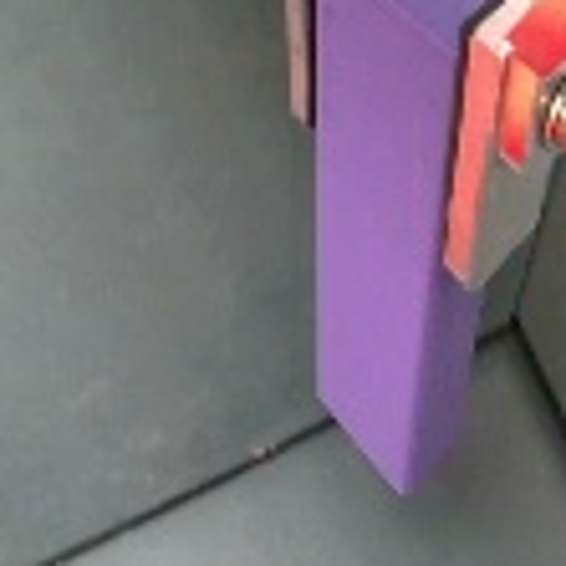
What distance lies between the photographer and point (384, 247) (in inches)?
6.58

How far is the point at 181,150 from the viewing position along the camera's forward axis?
263mm

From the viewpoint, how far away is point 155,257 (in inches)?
10.52

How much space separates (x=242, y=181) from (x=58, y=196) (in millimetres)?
58

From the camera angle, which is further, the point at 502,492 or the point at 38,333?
the point at 502,492

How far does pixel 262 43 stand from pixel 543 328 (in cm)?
13.0

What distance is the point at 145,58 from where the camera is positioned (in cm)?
25.7

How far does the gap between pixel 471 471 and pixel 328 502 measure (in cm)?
5.3

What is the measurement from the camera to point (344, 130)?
0.16m

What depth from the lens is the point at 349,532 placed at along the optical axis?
281 mm

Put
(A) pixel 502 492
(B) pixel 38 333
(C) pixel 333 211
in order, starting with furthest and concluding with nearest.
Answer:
(A) pixel 502 492, (B) pixel 38 333, (C) pixel 333 211

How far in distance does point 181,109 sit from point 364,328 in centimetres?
10.2

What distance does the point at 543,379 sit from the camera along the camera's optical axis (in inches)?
11.89

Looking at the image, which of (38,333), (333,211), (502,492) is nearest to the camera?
(333,211)

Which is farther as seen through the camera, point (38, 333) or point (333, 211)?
point (38, 333)

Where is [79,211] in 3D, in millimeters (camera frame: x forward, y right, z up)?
(260, -64, 17)

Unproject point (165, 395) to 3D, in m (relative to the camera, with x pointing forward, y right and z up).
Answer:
(0.275, -0.039, -0.029)

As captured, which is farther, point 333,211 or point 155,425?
point 155,425

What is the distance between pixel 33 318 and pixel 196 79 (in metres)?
0.08

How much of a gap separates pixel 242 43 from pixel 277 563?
0.435 ft

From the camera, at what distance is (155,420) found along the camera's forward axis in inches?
10.87

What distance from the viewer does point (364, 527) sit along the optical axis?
28.1 cm

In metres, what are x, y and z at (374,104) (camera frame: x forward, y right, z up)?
(0.151, 0.018, 0.025)
